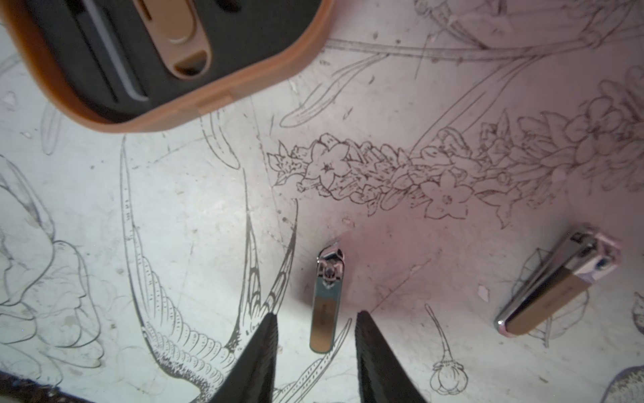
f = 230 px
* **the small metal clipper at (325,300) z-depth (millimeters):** 104
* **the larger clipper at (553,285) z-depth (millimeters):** 93
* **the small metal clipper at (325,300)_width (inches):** 0.5
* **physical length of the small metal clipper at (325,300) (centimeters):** 5.3
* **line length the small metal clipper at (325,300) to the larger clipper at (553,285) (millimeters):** 95
